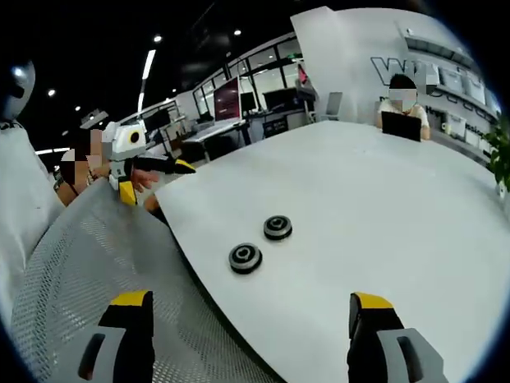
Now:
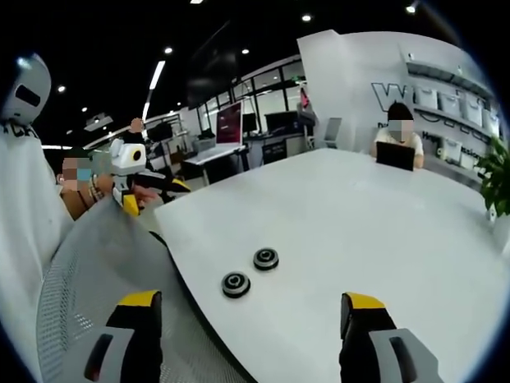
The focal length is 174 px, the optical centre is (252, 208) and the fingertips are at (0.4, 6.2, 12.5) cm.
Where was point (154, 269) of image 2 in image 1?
[155, 251]
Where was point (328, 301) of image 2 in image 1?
[343, 275]
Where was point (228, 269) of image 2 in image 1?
[236, 241]
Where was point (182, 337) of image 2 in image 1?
[188, 323]
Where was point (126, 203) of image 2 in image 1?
[123, 191]
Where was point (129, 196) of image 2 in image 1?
[126, 184]
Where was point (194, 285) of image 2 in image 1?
[198, 264]
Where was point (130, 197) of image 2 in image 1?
[126, 185]
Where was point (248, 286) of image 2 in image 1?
[259, 259]
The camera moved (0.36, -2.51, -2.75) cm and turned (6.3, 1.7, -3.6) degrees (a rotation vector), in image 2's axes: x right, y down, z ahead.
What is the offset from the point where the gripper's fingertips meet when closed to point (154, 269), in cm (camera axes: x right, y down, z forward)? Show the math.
Match in image 1: (155, 251)
Lens distortion: too large to triangulate
Depth ≈ 27.6 cm
Right of the camera ≈ -18.3 cm
Down from the camera ≈ 11.6 cm
Offset = (right, down, depth) - fingertips = (-18.3, 11.6, 27.6) - (0.4, 6.2, 12.5) = (-18.7, 5.4, 15.1) cm
Between the fingers? no
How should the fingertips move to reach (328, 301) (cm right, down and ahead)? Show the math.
Match in image 1: (343, 275)
Lens distortion: too large to triangulate
Depth ≈ 20.3 cm
Right of the camera ≈ 10.7 cm
Down from the camera ≈ 13.0 cm
Offset = (right, down, depth) - fingertips = (10.7, 13.0, 20.3) - (0.4, 6.2, 12.5) = (10.3, 6.8, 7.8) cm
Between the fingers? no
